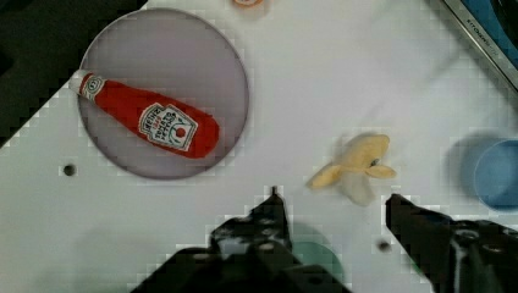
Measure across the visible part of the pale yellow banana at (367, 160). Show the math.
Real size ≈ 11.0 cm
Edge pixels: (339, 191), (389, 138)
Apparent size = √((389 − 339)² + (191 − 138)²) = 73 px
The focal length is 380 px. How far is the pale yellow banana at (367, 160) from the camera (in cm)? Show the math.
Distance from the camera = focal length × real size ÷ apparent size = 380 × 11.0 ÷ 73 = 57.3 cm
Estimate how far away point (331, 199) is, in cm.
57.2
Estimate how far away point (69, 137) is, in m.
0.571
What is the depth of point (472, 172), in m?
0.573
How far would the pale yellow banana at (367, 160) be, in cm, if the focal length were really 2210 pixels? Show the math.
Distance from the camera = focal length × real size ÷ apparent size = 2210 × 11.0 ÷ 73 = 333.0 cm
